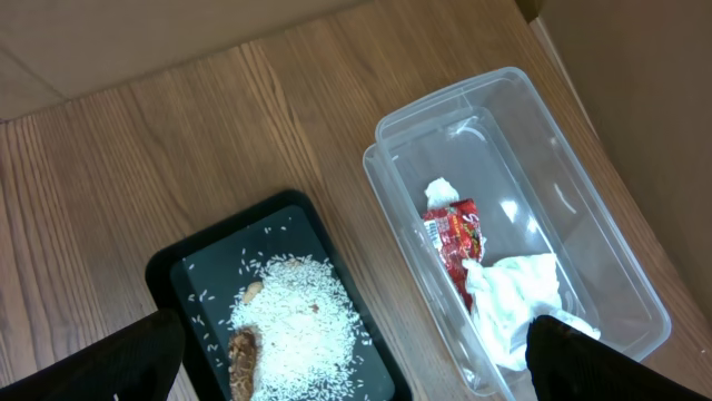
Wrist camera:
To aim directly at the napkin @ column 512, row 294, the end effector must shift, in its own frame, down.
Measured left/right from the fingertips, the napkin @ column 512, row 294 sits 17.5 cm to the right.
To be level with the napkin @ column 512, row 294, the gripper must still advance 25.1 cm.
